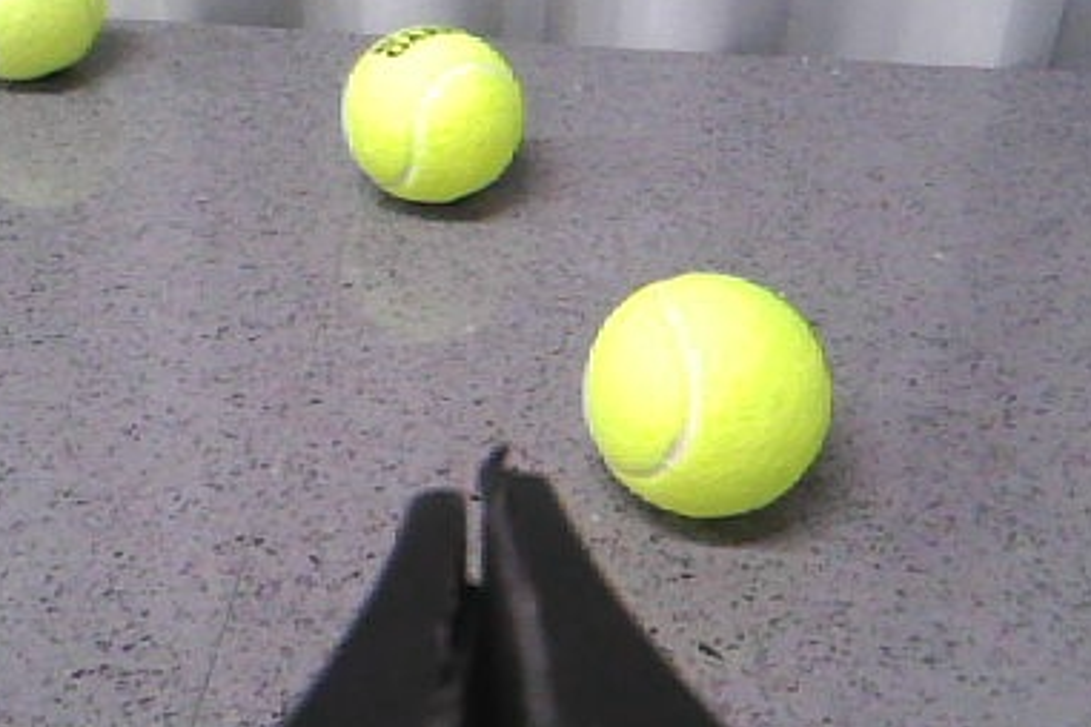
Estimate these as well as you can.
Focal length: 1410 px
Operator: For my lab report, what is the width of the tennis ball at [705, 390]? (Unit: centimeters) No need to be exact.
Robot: I'd put it at 7 cm.
